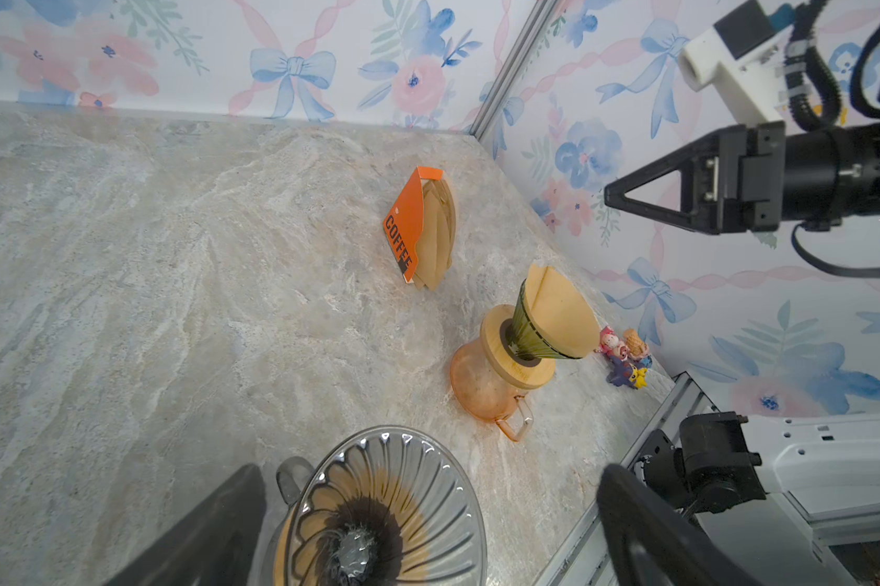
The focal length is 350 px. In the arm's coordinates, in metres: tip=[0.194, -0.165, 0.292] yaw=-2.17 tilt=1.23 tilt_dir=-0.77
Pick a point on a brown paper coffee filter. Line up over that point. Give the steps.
Brown paper coffee filter: at (560, 315)
Spot straight below the gripper: (319, 553)
Offset right in the image: about 0.229 m
Offset up in the image: about 0.216 m
Image right, in the arm's axes = (cos(yaw), sin(yaw)) = (cos(-2.17), sin(-2.17)) = (-0.564, -0.826)
Image up, in the arm's axes = (-sin(yaw), cos(yaw)) = (0.826, -0.564)
Move = offset right * image right + offset up * image up = 0.229 * (-0.564, -0.826) + 0.216 * (0.826, -0.564) = (0.049, -0.311) m
Goal = tip + move = (0.194, -0.165) + (0.049, -0.311) = (0.243, -0.476) m
Length of the move = sqrt(0.049^2 + (-0.311)^2) = 0.315 m
Lined up already (within 0.02 m)? 0.315 >= 0.02, so no
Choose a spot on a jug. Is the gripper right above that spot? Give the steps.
Jug: at (504, 365)
Spot straight below the gripper: (319, 553)
Offset right in the image: about 0.173 m
Offset up in the image: about 0.165 m
Image right, in the arm's axes = (cos(yaw), sin(yaw)) = (cos(-2.17), sin(-2.17)) = (-0.564, -0.826)
Image up, in the arm's axes = (-sin(yaw), cos(yaw)) = (0.826, -0.564)
Move = offset right * image right + offset up * image up = 0.173 * (-0.564, -0.826) + 0.165 * (0.826, -0.564) = (0.039, -0.236) m
Goal = tip + move = (0.194, -0.165) + (0.039, -0.236) = (0.233, -0.401) m
Length of the move = sqrt(0.039^2 + (-0.236)^2) = 0.239 m
Lined up (within 0.02 m)? 0.239 >= 0.02, so no
